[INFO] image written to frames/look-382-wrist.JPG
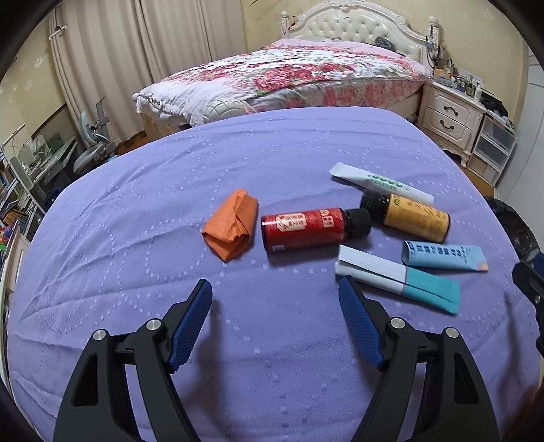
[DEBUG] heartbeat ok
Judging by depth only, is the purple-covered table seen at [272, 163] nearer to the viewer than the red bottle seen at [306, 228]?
No.
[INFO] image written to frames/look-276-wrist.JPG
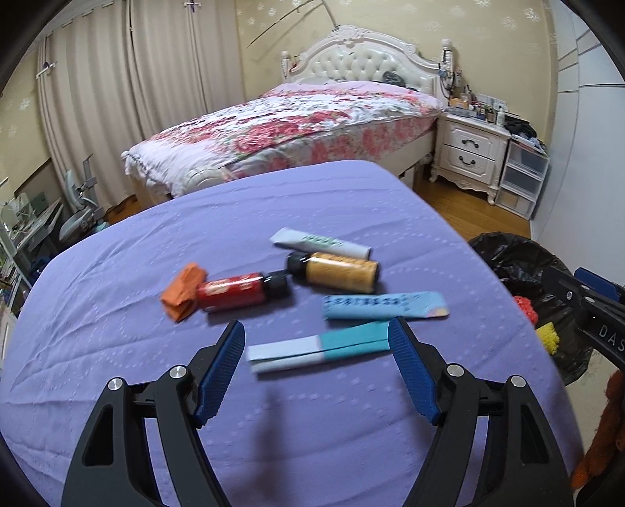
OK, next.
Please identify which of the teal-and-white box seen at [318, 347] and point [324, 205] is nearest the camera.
teal-and-white box seen at [318, 347]
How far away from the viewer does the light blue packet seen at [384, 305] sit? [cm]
15
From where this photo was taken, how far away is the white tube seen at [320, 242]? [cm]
20
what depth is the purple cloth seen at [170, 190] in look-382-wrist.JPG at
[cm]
20
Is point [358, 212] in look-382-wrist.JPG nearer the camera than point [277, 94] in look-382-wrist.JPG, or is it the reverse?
point [358, 212] in look-382-wrist.JPG
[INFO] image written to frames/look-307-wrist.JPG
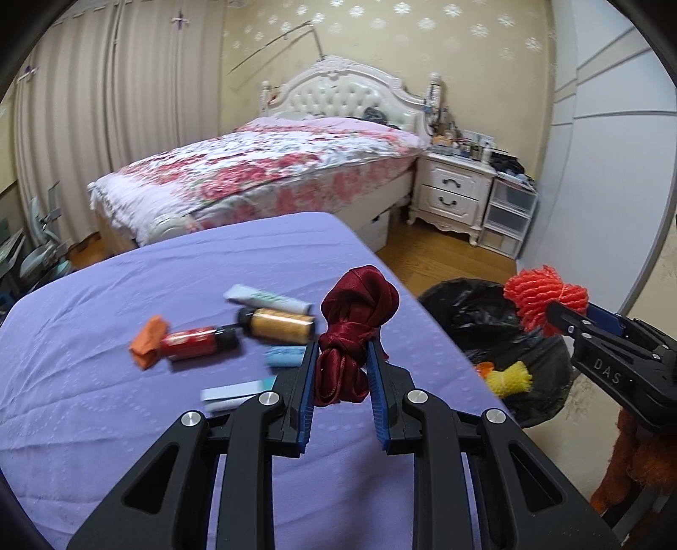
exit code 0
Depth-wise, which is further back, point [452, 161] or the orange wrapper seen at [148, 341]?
point [452, 161]
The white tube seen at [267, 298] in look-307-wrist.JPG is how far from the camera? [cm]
24
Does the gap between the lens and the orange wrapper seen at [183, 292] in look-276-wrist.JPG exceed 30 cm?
No.
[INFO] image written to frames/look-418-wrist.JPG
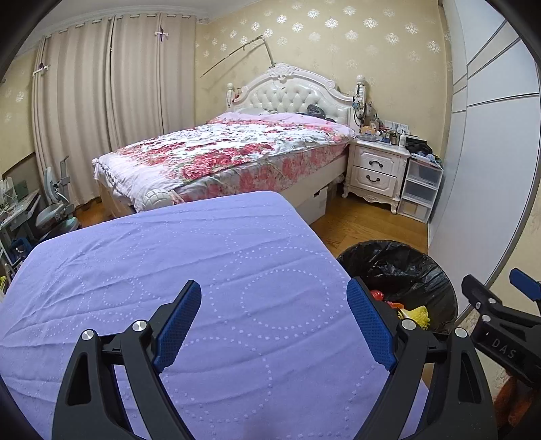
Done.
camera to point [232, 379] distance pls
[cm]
15
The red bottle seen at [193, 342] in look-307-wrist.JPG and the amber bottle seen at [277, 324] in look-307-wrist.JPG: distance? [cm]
7
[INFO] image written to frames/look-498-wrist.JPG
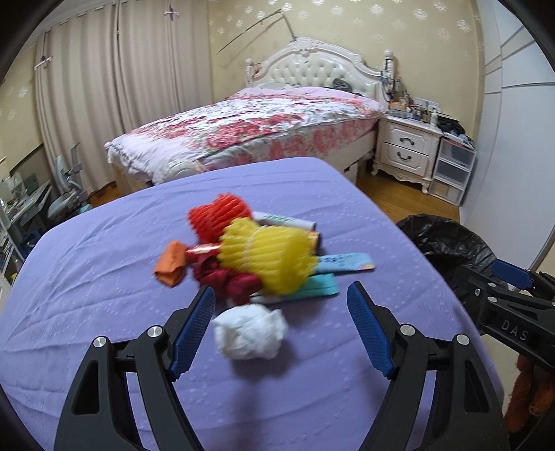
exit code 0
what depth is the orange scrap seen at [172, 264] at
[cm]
20
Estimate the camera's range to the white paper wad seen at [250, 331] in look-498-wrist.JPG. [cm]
12
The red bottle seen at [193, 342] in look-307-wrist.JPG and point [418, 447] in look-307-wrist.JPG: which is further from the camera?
red bottle seen at [193, 342] in look-307-wrist.JPG
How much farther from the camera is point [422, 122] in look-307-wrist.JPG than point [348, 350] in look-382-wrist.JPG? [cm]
159
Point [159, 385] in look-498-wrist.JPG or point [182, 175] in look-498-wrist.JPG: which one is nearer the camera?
point [159, 385] in look-498-wrist.JPG
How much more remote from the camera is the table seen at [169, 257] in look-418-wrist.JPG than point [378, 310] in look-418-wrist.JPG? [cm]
21
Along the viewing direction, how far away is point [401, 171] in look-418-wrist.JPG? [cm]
144
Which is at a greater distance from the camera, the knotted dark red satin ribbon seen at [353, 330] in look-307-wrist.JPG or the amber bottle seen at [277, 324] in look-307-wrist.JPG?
amber bottle
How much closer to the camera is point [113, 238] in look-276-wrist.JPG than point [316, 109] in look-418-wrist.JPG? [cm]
157
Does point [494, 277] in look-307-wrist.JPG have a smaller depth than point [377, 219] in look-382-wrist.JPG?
No.
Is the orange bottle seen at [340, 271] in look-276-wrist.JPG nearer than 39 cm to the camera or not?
Yes.
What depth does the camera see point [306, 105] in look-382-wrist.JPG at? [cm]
51
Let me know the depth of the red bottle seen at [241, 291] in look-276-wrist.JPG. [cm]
16
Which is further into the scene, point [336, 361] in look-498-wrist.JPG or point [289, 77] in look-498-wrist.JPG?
point [289, 77] in look-498-wrist.JPG
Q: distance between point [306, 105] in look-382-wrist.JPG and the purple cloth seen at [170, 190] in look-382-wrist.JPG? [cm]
48
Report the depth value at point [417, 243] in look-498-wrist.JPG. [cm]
37
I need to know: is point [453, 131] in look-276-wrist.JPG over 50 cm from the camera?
Yes.
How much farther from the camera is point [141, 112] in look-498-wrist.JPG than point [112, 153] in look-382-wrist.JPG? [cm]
33
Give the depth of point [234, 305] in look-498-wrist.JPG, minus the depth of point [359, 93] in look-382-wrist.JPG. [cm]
-47
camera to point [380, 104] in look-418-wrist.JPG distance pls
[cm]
159
